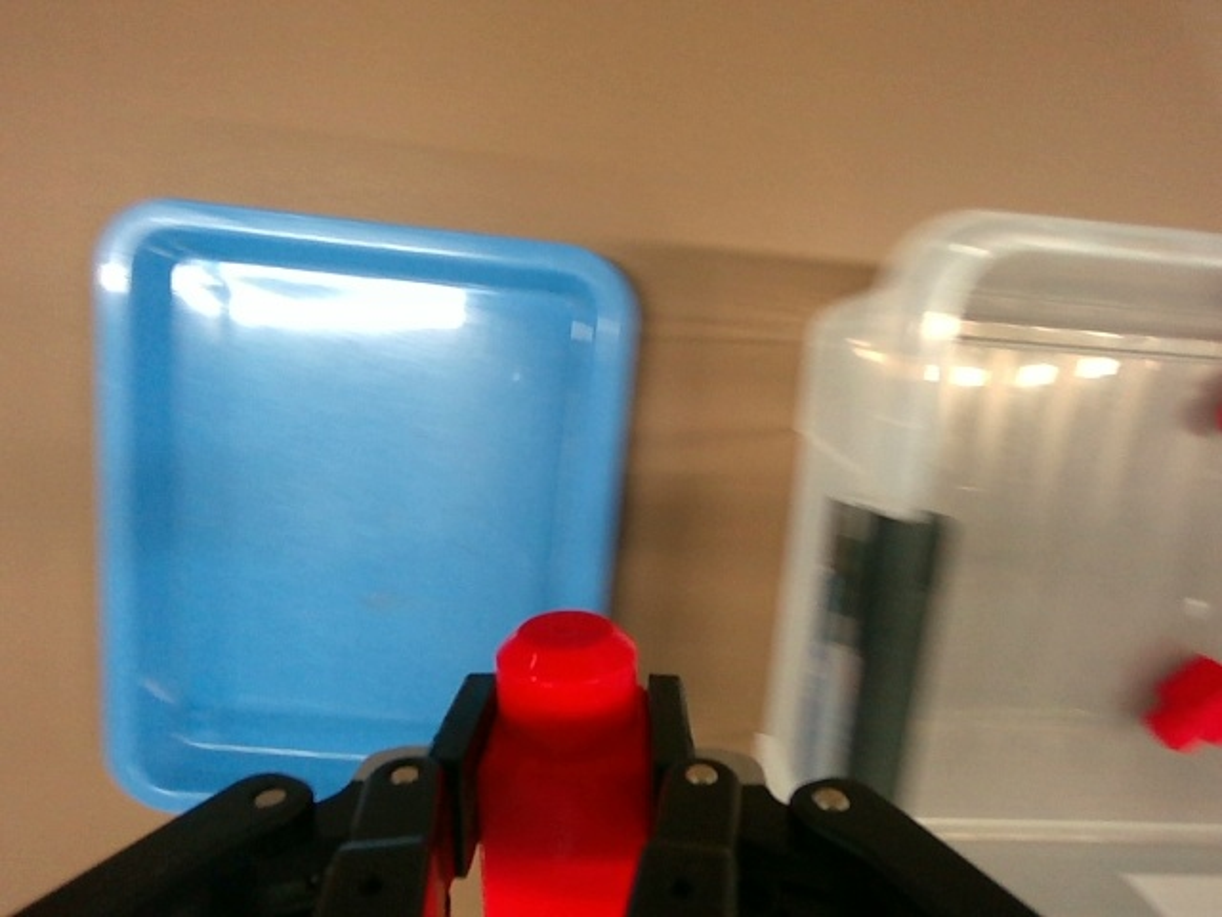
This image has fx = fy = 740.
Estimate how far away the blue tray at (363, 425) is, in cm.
38.6
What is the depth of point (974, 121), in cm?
39.4
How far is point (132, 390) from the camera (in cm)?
37.4
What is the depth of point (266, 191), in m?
0.377
